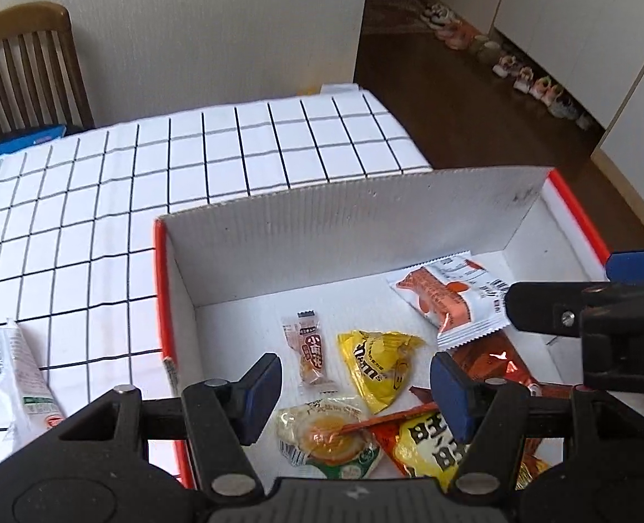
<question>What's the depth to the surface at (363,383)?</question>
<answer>Around 280 millimeters.</answer>
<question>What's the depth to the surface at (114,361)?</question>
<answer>Around 287 millimeters.</answer>
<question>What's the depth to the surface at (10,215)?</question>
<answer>Around 356 millimeters.</answer>
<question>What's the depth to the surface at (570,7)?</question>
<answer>Around 1464 millimeters.</answer>
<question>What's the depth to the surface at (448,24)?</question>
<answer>Around 2220 millimeters.</answer>
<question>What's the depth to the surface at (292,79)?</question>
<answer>Around 1205 millimeters.</answer>
